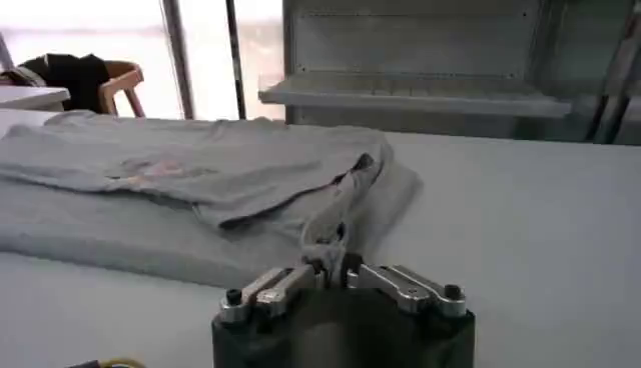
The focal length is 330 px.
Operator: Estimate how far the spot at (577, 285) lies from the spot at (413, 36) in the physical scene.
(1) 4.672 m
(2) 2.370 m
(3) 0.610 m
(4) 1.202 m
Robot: (4)
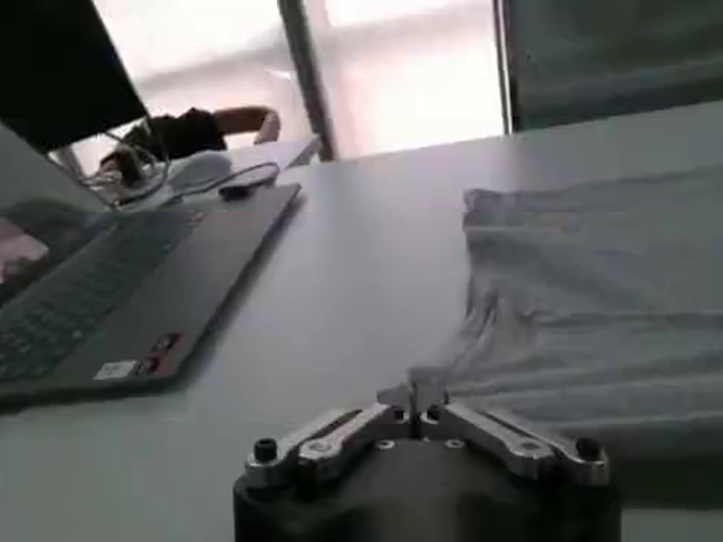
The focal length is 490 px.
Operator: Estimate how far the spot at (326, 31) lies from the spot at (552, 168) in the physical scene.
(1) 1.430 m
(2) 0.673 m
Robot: (1)
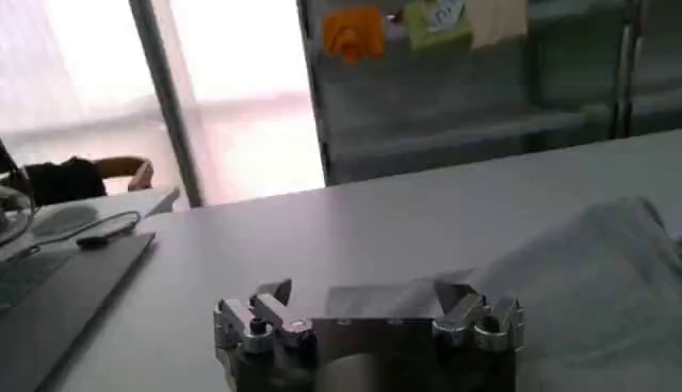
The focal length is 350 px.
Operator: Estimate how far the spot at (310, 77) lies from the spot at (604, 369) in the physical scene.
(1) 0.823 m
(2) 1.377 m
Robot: (2)
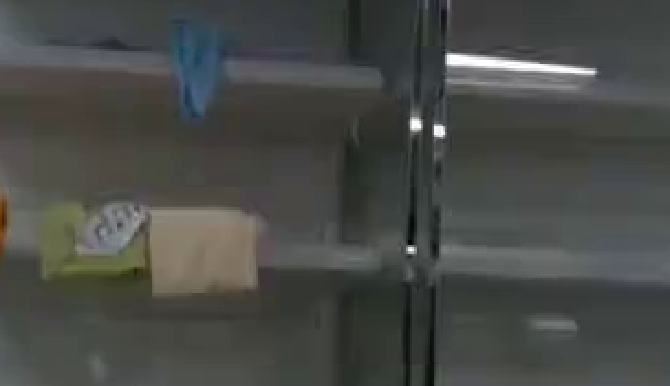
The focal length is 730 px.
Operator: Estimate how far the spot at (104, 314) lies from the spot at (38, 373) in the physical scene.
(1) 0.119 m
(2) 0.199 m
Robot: (2)
